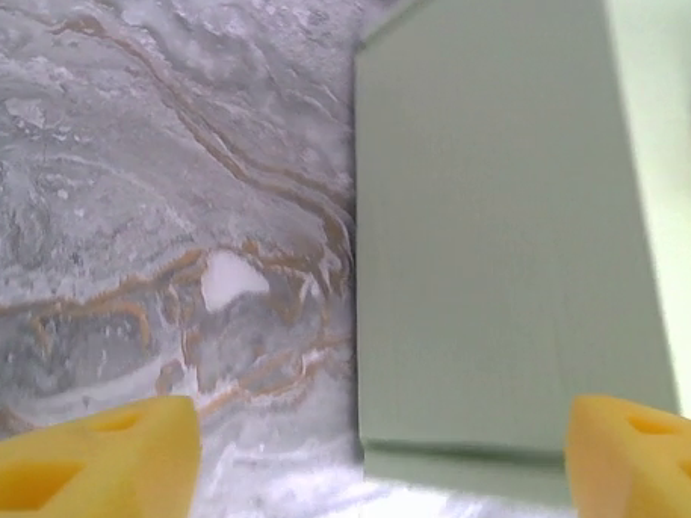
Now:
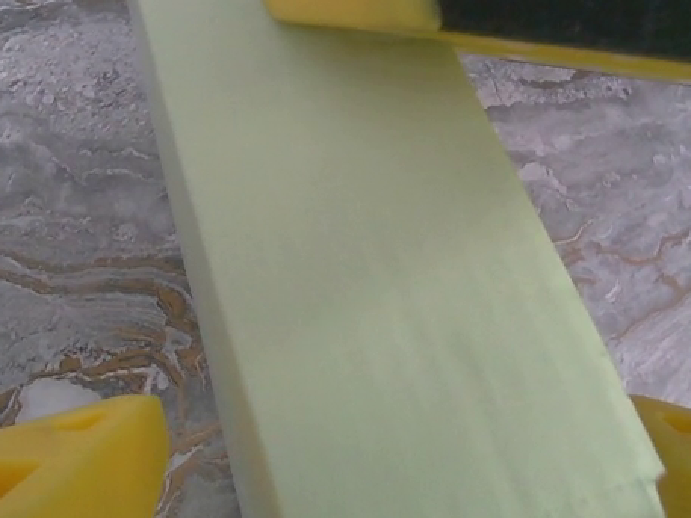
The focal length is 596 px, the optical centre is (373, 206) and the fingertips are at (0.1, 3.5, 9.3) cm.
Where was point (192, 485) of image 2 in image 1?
[320, 378]
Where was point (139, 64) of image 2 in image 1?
[344, 16]
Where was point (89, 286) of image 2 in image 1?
[275, 188]
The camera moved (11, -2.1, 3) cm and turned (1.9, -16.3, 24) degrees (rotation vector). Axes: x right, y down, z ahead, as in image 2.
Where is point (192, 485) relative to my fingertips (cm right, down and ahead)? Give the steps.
In image 1: (320, 378)
Lens distortion: small
With the camera's turn undone = (320, 378) rotated by (-1.9, 16.3, -24) degrees = (570, 376)
Disparity in x = 570 - 192 = 378 px
Pixels from centre = 570 - 373 = 197 px
Depth = (focal length * move right - pixels from centre * move ahead) / disparity = (596 * 11 - 197 * 3) / 378 = (6556 - 591) / 378 = 5965 / 378 = 15.8 cm
Right of the camera = (x - centre x) * depth / focal length = (192 - 373) * 15.8 / 596 = -4.8 cm
Down from the camera = (y - centre y) * depth / focal length = (485 - 206) * 15.8 / 596 = 7.4 cm
From the fingertips = (right, down, depth) - fingertips = (-4.8, 7.4, 15.8) - (0.1, 3.5, 9.3) = (-4.9, 3.9, 6.5) cm
Is that point where the fingertips would close? no
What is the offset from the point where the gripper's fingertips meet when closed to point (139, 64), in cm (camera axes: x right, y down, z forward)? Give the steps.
In image 1: (344, 16)
Lens distortion: small
With the camera's turn undone = (344, 16) rotated by (-1.9, 16.3, -24) degrees = (439, 29)
Disparity in x = 439 - 139 = 300 px
Pixels from centre = 439 - 373 = 66 px
Depth = (focal length * move right - pixels from centre * move ahead) / disparity = (596 * 11 - 66 * 3) / 300 = (6556 - 198) / 300 = 6358 / 300 = 21.2 cm
Right of the camera = (x - centre x) * depth / focal length = (139 - 373) * 21.2 / 596 = -8.3 cm
Down from the camera = (y - centre y) * depth / focal length = (64 - 206) * 21.2 / 596 = -5.1 cm
From the fingertips = (right, down, depth) - fingertips = (-8.3, -5.1, 21.2) - (0.1, 3.5, 9.3) = (-8.4, -8.6, 11.9) cm
Is that point where the fingertips would close? no
